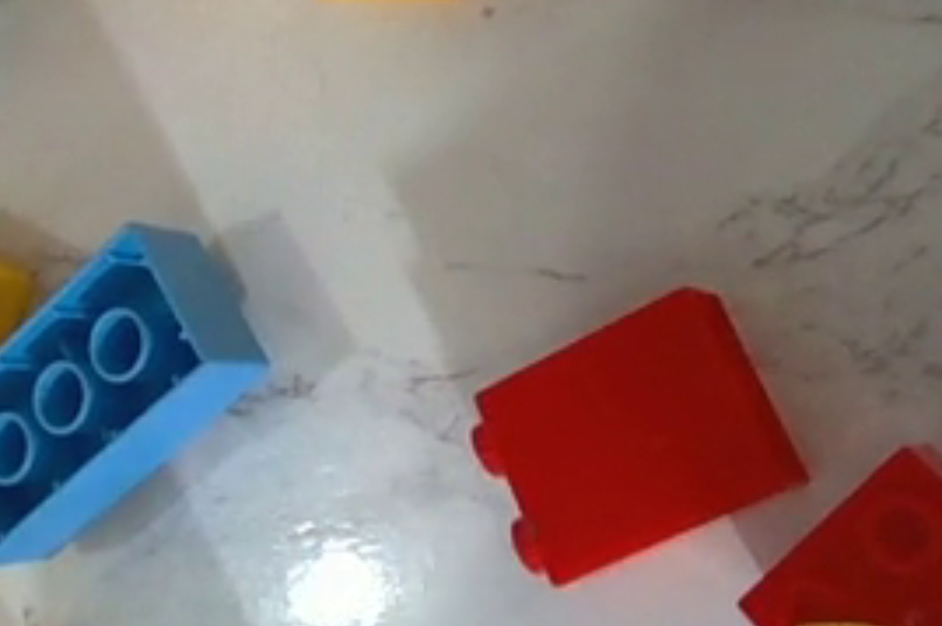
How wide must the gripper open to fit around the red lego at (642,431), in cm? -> 4.0 centimetres
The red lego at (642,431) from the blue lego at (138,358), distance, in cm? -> 9.7 centimetres
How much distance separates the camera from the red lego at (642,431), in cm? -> 19.9 centimetres
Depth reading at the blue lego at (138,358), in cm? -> 25.3 centimetres
